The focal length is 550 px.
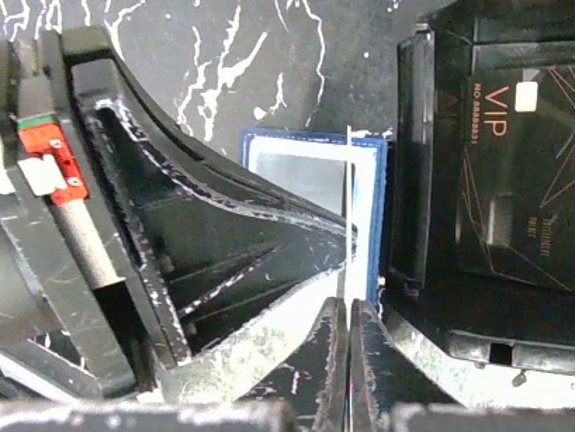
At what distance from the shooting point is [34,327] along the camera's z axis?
0.533ft

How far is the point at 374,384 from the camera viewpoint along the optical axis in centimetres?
8.7

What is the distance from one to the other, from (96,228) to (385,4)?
0.17 meters

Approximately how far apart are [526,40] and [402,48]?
0.165 ft

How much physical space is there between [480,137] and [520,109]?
20 mm

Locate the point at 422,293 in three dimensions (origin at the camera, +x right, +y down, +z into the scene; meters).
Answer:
(0.051, 0.029, 0.204)

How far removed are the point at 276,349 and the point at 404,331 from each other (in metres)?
0.07

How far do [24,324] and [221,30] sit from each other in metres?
0.19

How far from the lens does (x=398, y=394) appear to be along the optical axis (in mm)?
82

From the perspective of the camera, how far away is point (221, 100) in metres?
0.30

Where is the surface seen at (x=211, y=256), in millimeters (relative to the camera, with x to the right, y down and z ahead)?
(-25, 14, 187)

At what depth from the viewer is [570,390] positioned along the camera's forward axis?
0.23 meters

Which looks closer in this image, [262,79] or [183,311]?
[183,311]

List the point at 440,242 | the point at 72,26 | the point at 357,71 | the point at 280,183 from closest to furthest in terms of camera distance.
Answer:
1. the point at 440,242
2. the point at 357,71
3. the point at 280,183
4. the point at 72,26

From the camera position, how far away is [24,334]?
163 millimetres

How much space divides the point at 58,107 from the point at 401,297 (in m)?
0.14

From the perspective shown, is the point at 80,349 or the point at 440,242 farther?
the point at 440,242

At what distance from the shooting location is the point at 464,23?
184mm

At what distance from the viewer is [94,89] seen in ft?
0.45

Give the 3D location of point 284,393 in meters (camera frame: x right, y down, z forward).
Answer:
(0.000, 0.028, 0.085)

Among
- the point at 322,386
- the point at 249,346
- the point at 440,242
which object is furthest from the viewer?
the point at 249,346

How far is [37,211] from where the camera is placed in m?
0.13

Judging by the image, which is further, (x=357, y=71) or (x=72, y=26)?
(x=72, y=26)
